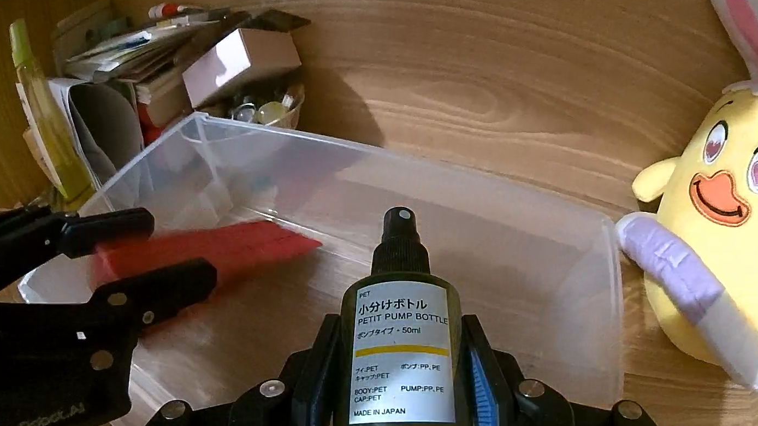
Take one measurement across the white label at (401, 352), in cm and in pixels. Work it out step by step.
Physical size ≈ 2.7 cm
Endpoints: (353, 353), (450, 351)
Apparent size = √((450 - 353)² + (353 - 351)²) = 97 px
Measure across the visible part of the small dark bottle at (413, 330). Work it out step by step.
Physical size ≈ 3.5 cm
Endpoints: (342, 328), (460, 332)
Apparent size = √((460 - 342)² + (332 - 328)²) = 118 px
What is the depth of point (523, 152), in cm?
25.7
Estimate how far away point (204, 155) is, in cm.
20.2
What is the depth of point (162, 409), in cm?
6.2
